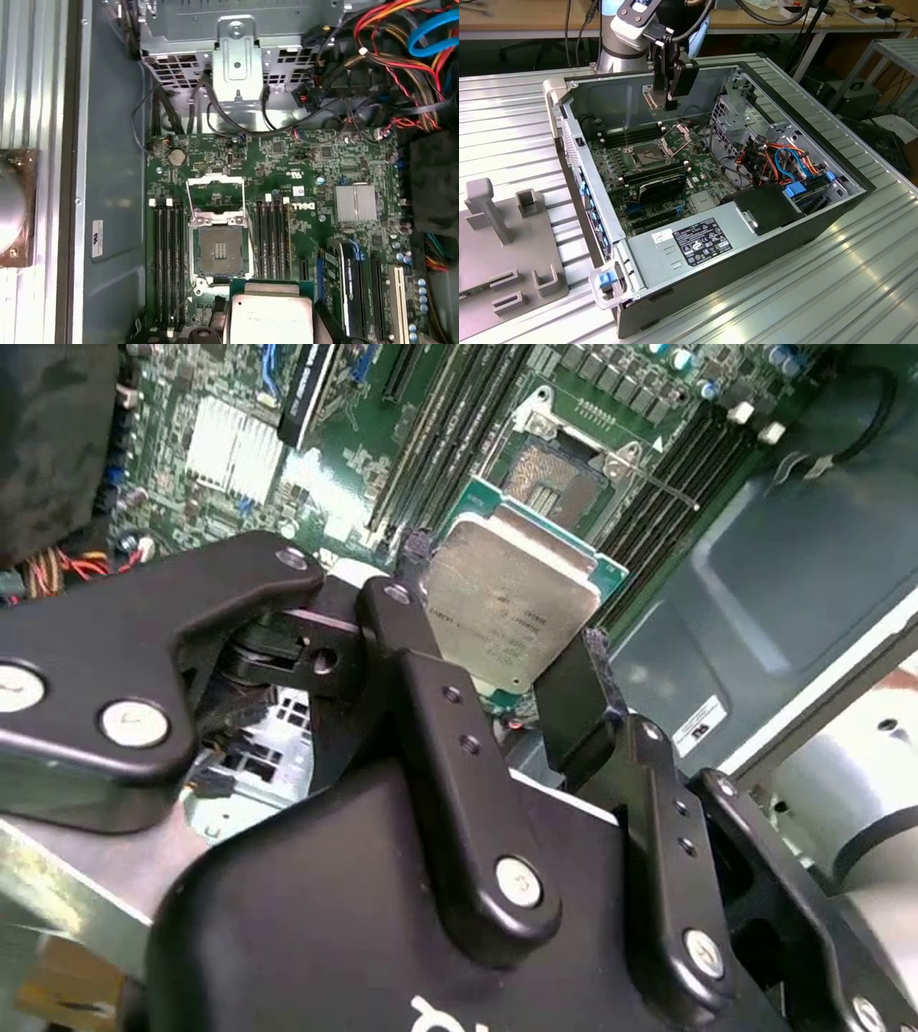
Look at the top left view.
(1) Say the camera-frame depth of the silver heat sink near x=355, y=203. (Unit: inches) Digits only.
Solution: 12.9
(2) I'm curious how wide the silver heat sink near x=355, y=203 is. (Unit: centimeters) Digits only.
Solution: 4.4
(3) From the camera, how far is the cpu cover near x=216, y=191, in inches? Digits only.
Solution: 13.5
